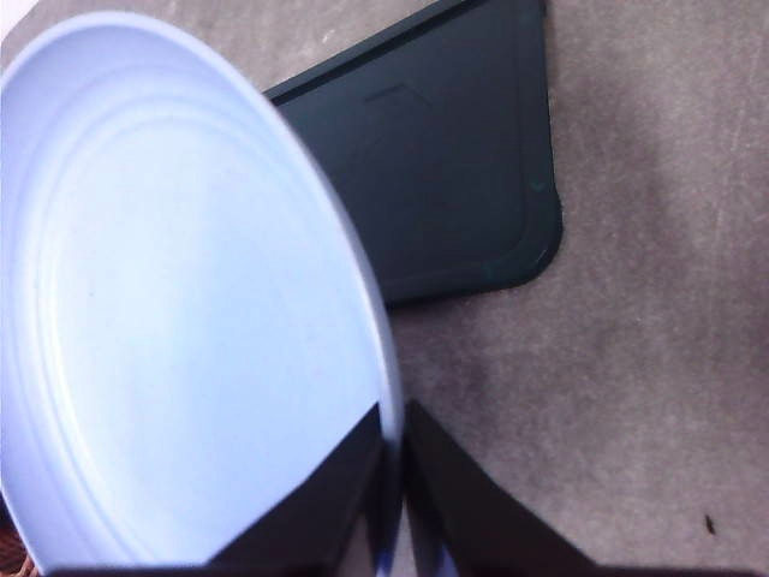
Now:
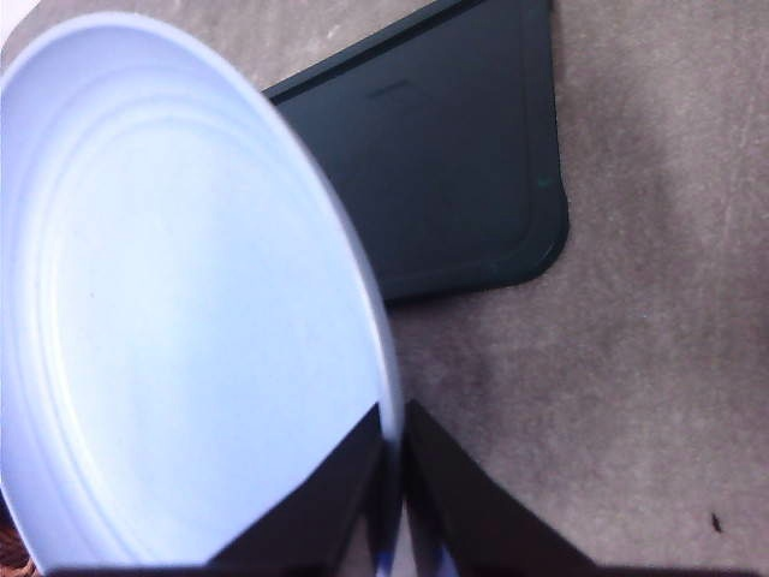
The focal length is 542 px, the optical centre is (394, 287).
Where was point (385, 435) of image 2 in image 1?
on the gripper
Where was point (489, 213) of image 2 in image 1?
[484, 216]
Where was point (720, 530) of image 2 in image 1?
[714, 532]
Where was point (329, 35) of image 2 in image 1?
[324, 39]
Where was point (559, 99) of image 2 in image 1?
[552, 103]
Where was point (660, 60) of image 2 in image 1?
[652, 65]
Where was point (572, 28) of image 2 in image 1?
[565, 32]
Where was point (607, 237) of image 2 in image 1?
[600, 240]
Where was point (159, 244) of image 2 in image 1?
[153, 249]
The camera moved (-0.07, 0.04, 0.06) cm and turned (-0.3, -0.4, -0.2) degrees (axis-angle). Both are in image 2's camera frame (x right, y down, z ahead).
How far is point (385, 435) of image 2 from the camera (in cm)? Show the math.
In image 1: it moves with the camera, so can't triangulate
Depth by eye ≈ 10.5 cm
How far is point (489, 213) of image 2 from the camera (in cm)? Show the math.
In image 1: (484, 216)
Lens distortion: small
With the camera's turn undone = (484, 216) rotated by (0.3, 0.4, 0.2) degrees = (488, 213)
Shift in x = 488 − 489 = -1 px, too small to triangulate
Depth by eye ≈ 24.0 cm
